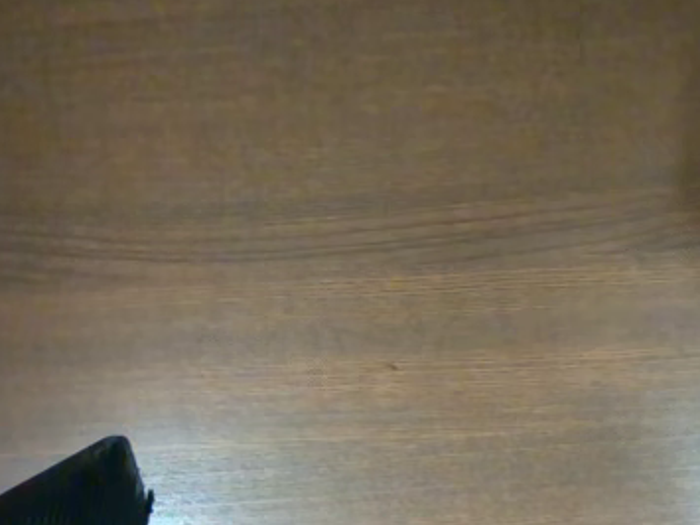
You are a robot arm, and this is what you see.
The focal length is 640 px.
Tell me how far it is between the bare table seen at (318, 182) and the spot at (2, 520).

300 mm.

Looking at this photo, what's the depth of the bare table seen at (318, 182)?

366 mm.

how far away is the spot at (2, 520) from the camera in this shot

76 mm.

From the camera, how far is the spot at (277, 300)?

379 mm.

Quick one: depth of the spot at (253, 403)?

388 mm.

